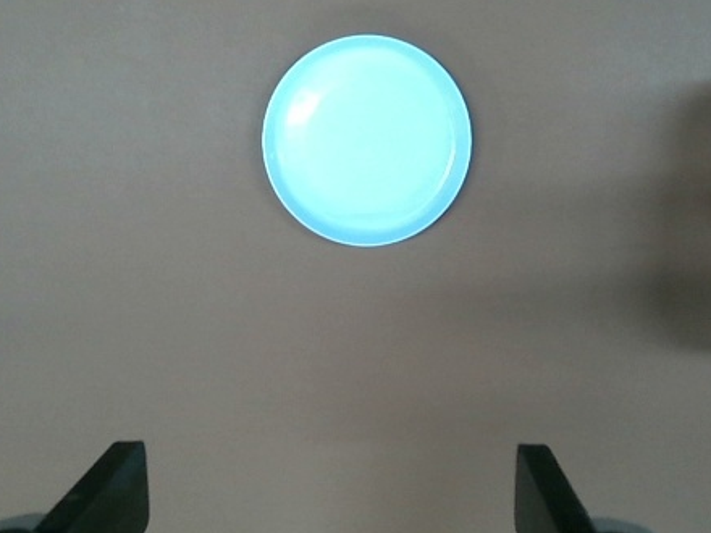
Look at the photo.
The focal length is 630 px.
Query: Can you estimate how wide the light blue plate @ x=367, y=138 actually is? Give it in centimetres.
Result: around 18.6 centimetres
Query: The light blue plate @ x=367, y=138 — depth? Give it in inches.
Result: around 22.4 inches
